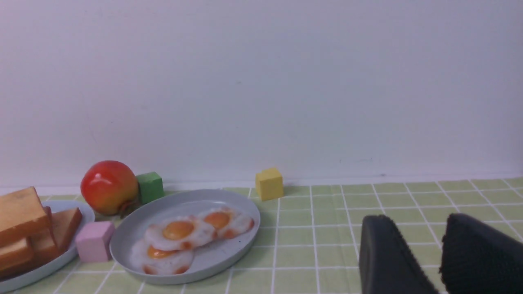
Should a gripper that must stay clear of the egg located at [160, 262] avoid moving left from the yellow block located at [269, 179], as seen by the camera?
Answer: yes
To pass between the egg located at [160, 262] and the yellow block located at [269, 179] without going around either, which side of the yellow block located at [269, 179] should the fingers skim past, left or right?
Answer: left
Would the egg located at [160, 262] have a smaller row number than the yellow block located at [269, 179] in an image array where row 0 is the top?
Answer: no
